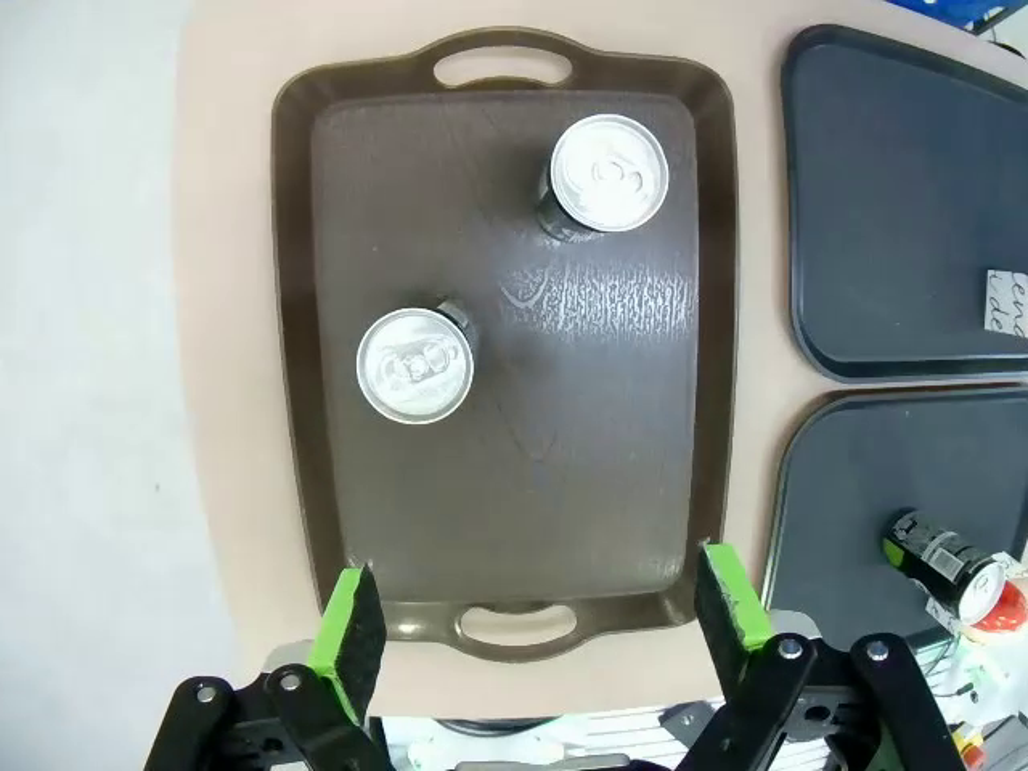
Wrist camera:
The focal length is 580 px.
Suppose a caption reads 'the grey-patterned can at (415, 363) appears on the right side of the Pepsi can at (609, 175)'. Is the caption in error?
Yes

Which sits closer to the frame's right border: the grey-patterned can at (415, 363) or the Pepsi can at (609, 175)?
The Pepsi can

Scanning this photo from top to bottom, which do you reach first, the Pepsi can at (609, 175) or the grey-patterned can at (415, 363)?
The Pepsi can

